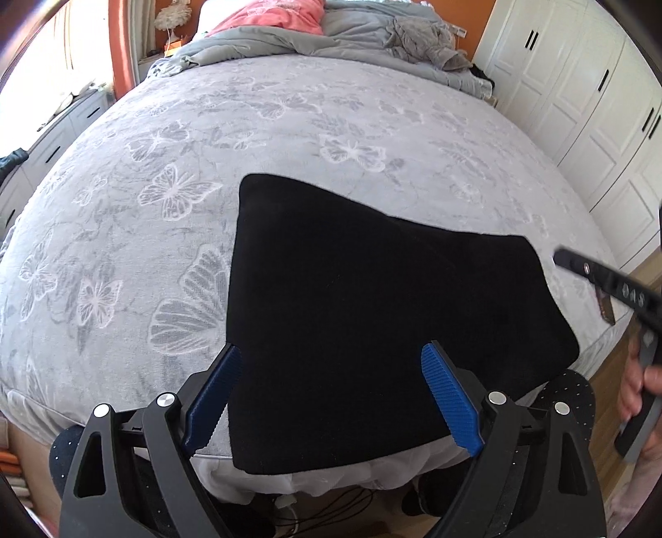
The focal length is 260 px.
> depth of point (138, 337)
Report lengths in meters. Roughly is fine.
About 0.17 m from the camera.
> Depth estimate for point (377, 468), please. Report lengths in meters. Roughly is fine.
Looks like 0.17 m.
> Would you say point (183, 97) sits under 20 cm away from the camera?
nope
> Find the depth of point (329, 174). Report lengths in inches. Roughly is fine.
Maybe 13 in.
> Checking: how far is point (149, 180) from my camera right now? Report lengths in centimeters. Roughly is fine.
Its depth is about 27 cm.
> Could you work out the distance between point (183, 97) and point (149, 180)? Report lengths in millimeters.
My estimate is 364 mm.
